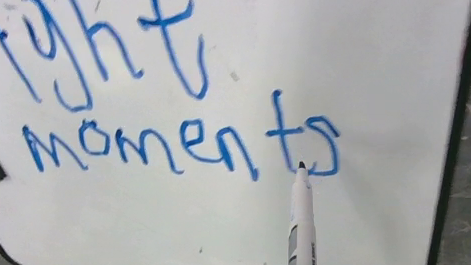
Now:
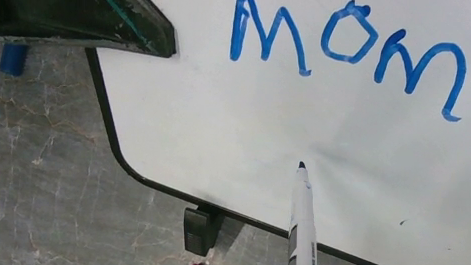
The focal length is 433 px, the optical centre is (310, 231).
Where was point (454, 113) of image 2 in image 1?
[178, 168]
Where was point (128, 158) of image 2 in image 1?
[13, 256]
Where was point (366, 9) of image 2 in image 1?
[93, 122]
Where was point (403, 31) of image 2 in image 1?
[120, 129]
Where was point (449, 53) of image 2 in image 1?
[151, 134]
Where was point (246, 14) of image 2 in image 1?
[33, 142]
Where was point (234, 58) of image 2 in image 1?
[41, 170]
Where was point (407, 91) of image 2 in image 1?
[145, 163]
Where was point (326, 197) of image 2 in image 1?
[146, 247]
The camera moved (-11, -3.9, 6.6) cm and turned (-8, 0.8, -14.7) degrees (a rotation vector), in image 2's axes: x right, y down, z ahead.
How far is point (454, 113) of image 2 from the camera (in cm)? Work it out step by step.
In image 1: (178, 168)
Lens distortion: small
Without the rotation = (178, 168) rotated by (8, -0.8, 14.7) degrees = (196, 71)
Parallax in x = 196 - 454 = -258 px
Pixels from centre = 196 - 310 = -114 px
Depth = (focal length × move right - pixels from centre × move ahead) / parallax = (433 × (-11) - (-114) × 6.6) / (-258) = (-4763 - (-752.4)) / (-258) = -4010.6 / (-258) = 15.5 cm
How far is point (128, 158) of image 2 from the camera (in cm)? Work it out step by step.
In image 1: (13, 256)
Lens distortion: small
Without the rotation = (13, 256) rotated by (8, -0.8, 14.7) degrees = (11, 117)
Parallax in x = 11 - 128 = -117 px
Pixels from centre = 11 - 310 = -299 px
Depth = (focal length × move right - pixels from centre × move ahead) / parallax = (433 × (-11) - (-299) × 6.6) / (-117) = (-4763 - (-1973.4)) / (-117) = -2789.6 / (-117) = 23.8 cm
